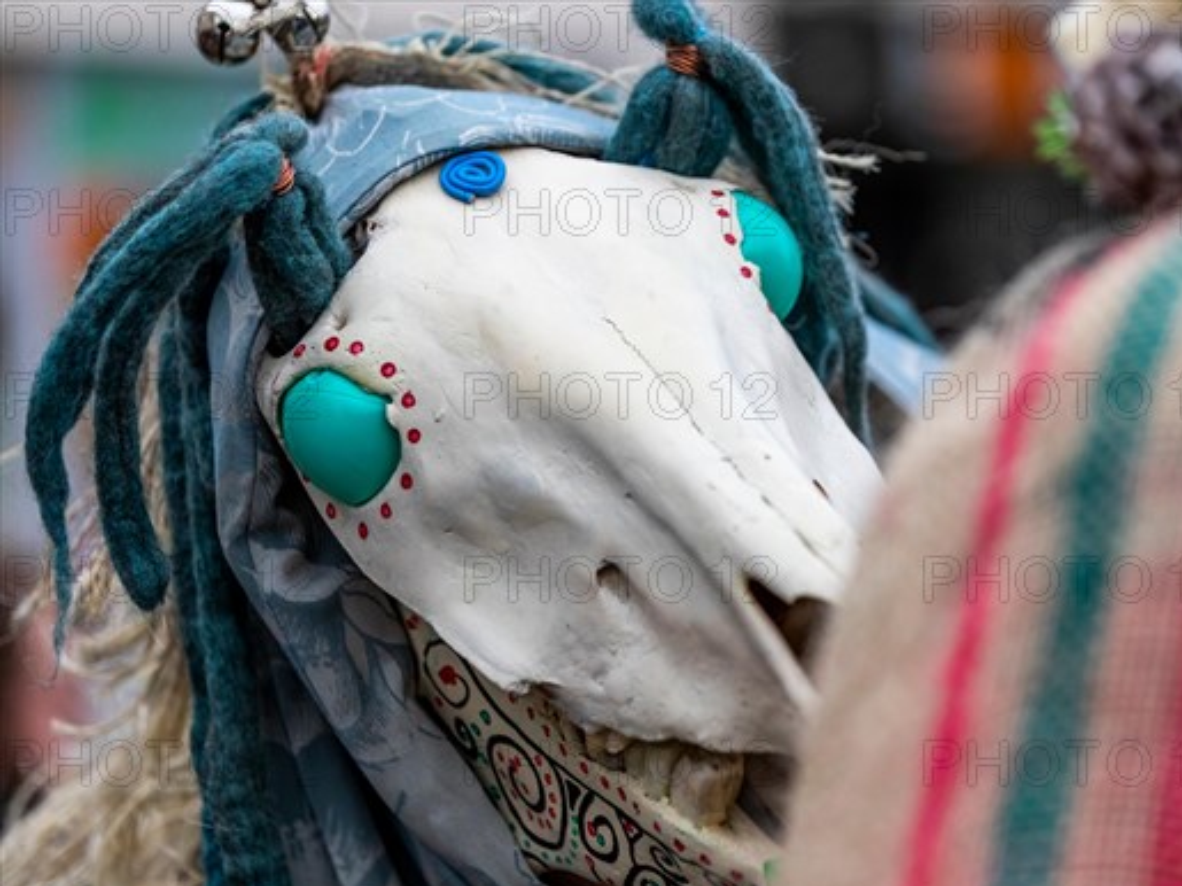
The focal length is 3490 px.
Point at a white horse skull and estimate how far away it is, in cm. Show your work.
Position in the image: (593, 448)
Edge pixels: (418, 177), (786, 747)
Size in the image = √((786 - 418)² + (747 - 177)²) = 678 px
True size ≈ 28.7 cm
Distance = focal length · true size / size in the image = 3490 · 28.7 / 678 = 147.7 cm
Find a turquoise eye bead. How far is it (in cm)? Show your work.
Position in the image: (340, 437)
Edge pixels: (301, 377), (377, 492)
Size in the image = √((377 - 301)² + (492 - 377)²) = 138 px
True size ≈ 5.9 cm
Distance = focal length · true size / size in the image = 3490 · 5.9 / 138 = 149.2 cm
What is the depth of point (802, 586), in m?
1.373
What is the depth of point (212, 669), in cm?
163.4
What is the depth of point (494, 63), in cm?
175.3
